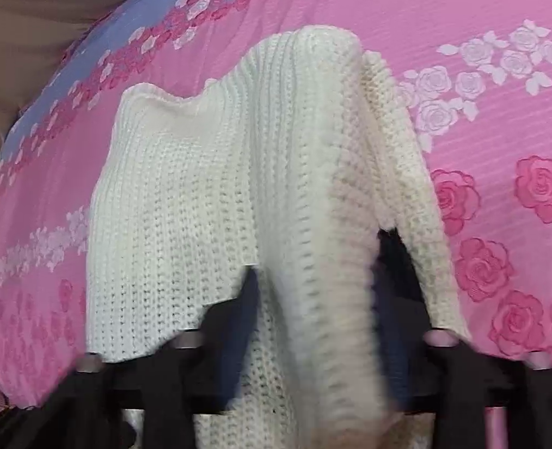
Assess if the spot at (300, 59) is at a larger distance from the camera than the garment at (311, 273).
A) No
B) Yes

B) Yes

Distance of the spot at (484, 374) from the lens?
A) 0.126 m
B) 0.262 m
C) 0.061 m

C) 0.061 m

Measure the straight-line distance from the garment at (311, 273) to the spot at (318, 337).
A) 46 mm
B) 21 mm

B) 21 mm

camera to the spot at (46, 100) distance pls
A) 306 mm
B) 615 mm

B) 615 mm

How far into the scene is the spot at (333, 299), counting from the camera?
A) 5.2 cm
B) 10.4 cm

B) 10.4 cm

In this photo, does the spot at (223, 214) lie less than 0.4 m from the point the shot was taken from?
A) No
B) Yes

B) Yes

